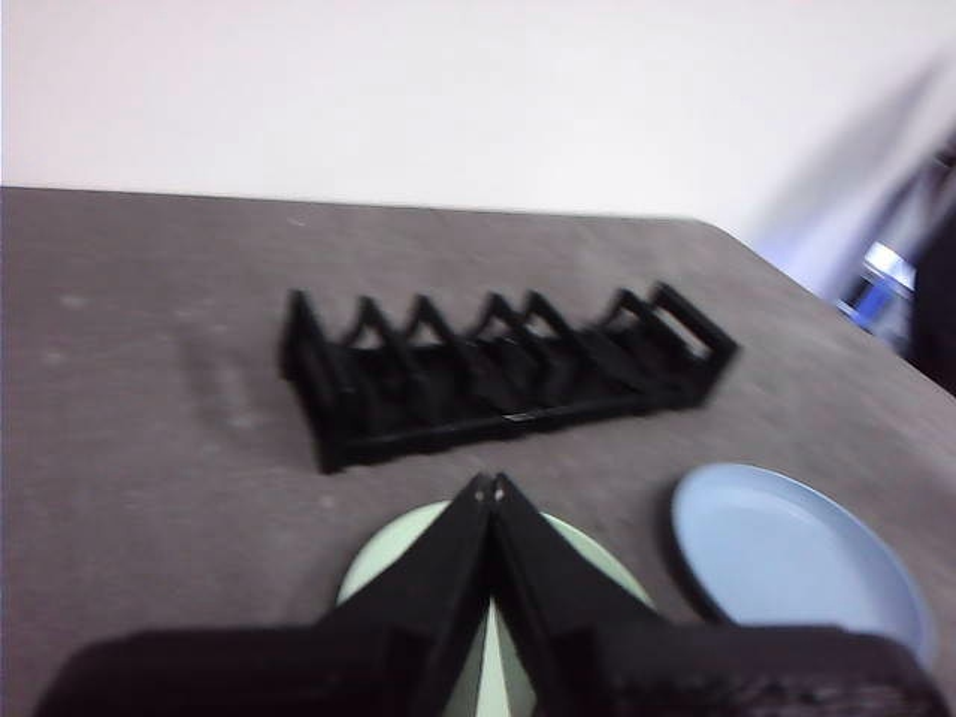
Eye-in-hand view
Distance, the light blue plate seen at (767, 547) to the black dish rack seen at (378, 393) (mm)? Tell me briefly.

Around 332 mm.

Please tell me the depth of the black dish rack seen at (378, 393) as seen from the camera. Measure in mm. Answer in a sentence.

It's 524 mm away.

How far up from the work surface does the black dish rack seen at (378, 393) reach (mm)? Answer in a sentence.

It stands 75 mm high.

